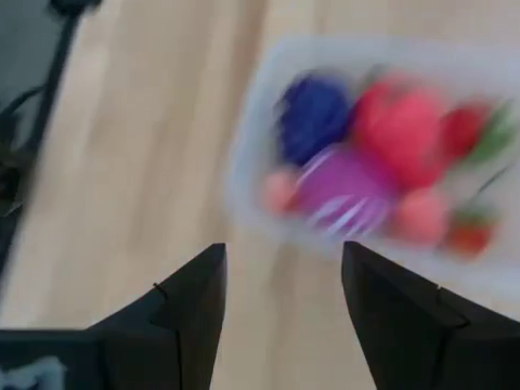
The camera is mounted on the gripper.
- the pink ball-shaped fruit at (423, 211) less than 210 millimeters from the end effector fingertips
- yes
